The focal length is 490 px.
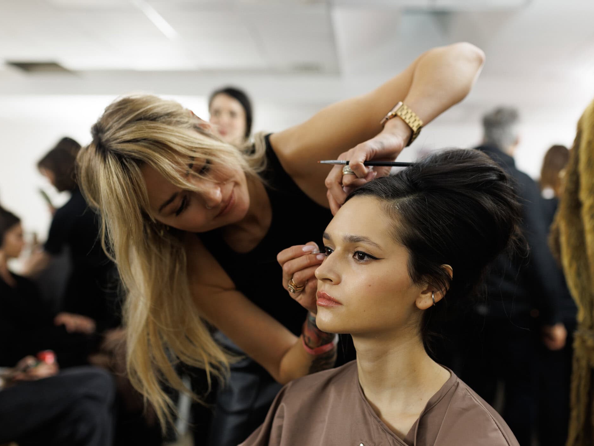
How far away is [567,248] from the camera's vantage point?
1.07m

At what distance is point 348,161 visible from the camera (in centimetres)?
89

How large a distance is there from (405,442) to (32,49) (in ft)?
19.1

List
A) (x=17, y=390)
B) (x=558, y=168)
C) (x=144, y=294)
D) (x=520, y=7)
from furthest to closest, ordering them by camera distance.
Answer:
(x=520, y=7) > (x=558, y=168) > (x=17, y=390) > (x=144, y=294)

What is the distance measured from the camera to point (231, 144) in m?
1.28

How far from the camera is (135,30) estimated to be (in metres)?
4.66

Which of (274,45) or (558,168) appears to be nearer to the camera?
(558,168)

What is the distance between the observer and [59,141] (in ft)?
7.13

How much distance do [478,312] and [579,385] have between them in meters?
0.76

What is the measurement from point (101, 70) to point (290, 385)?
5957 mm

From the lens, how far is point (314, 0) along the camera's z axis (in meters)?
3.81

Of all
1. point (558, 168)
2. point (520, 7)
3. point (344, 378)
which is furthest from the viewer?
point (520, 7)

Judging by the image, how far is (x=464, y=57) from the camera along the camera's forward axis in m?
1.10

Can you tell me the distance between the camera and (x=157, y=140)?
1.01 m

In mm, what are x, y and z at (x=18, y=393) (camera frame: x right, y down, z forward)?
(-997, 610, 1771)

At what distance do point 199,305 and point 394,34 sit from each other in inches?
185

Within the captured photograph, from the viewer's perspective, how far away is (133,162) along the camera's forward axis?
101 centimetres

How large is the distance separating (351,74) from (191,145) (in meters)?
5.12

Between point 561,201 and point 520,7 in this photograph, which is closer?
point 561,201

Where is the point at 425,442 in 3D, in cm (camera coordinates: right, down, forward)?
(21, 36, 79)

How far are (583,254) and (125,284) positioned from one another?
106cm

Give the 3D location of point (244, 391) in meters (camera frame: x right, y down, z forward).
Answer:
(-0.14, 0.46, 1.35)

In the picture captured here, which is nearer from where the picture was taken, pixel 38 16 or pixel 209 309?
pixel 209 309
